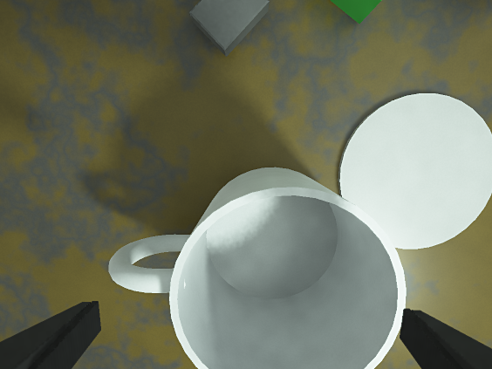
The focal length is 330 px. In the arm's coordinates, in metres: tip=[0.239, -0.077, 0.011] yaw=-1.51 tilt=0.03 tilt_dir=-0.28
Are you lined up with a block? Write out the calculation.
Block: pixel (228, 20)
Where the gripper would land: (249, 226)
Gap right in the image ≈ -0.012 m
Gap up in the image ≈ 0.114 m
Image right, in the arm's axes = (cos(yaw), sin(yaw)) = (cos(-1.51), sin(-1.51)) = (0.061, -0.998)
Image up, in the arm's axes = (-sin(yaw), cos(yaw)) = (0.998, 0.061)
Move = gap right × image right + gap up × image up = -0.012 × (0.061, -0.998) + 0.114 × (0.998, 0.061) = (0.113, 0.019) m
Goal = tip + move = (0.239, -0.077) + (0.113, 0.019) = (0.352, -0.058) m
Distance to move = √(0.113² + 0.019²) = 0.115 m
Lined up (within 0.02 m)? 0.115 ≥ 0.02, so no
